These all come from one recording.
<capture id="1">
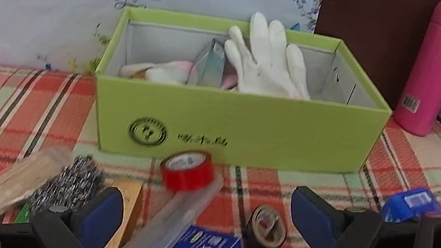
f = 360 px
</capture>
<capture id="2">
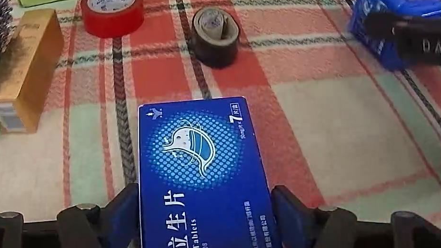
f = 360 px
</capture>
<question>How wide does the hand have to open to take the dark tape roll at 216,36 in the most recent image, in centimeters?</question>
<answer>Approx. 3.3 centimetres</answer>
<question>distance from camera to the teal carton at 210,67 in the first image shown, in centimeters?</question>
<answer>Approx. 37.4 centimetres</answer>
